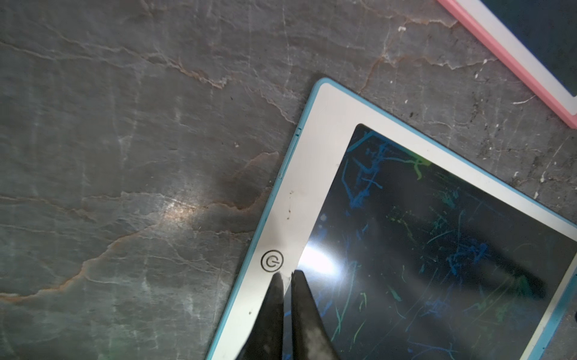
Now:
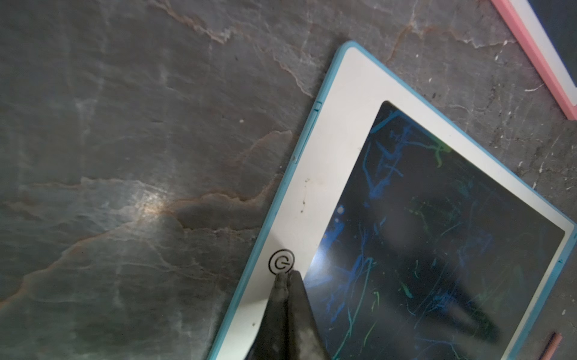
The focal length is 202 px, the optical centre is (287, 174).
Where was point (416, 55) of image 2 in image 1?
[391, 81]
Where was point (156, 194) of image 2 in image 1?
[173, 204]
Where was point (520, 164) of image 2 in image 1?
[516, 174]
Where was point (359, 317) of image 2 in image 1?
[347, 315]
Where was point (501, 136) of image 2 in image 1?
[490, 148]
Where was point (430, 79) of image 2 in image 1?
[406, 101]
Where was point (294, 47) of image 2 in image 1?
[278, 86]
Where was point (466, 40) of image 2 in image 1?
[441, 64]
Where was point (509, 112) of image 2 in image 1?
[497, 125]
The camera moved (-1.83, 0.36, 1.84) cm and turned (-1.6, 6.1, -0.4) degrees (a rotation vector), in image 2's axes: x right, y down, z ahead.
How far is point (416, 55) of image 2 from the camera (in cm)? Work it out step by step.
Match in image 1: (391, 81)
Lens distortion: small, but non-square pixels can throw off triangulation
Depth ~ 10.3 cm
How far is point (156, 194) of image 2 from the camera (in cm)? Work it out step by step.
Match in image 1: (173, 204)
Lens distortion: small
With the camera's turn undone = (173, 204) rotated by (1.6, -6.1, 0.4) degrees = (143, 199)
Shift in x = 143 - 156 = -13 px
Pixels from centre = 143 - 287 = -144 px
Depth = (focal length * move right - pixels from centre * move ahead) / shift = (202 * (-1.83) - (-144) * 1.84) / (-13) = (-369.66 - (-264.96)) / (-13) = -104.7 / (-13) = 8.1 cm
